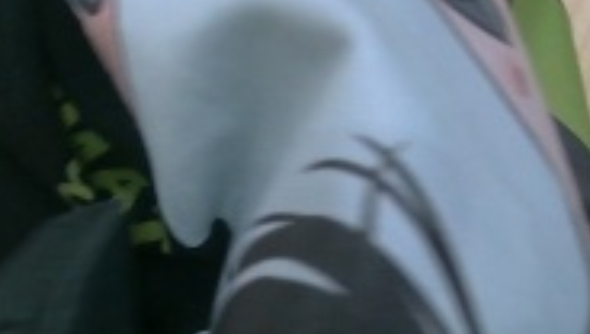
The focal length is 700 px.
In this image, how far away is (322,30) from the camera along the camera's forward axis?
0.07 meters

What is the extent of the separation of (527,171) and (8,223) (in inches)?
3.05

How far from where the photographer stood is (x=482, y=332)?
50 millimetres

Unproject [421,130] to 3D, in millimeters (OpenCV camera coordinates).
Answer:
(12, -3, 67)

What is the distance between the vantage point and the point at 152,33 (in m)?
0.09

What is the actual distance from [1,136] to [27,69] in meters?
0.02

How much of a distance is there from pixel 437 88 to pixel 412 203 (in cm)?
1.6

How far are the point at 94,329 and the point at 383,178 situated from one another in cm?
3.7

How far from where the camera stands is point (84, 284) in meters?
0.07

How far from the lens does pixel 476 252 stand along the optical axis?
53mm

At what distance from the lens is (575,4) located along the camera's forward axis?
0.20m

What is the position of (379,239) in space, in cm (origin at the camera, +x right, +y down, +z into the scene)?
(0.7, 0.6, 6.0)

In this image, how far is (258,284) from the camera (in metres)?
0.05

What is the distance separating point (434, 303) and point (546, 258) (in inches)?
0.50

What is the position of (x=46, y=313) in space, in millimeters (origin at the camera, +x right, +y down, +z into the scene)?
(-25, 15, 70)

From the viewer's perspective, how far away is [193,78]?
0.286 ft

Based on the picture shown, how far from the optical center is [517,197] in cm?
6.0
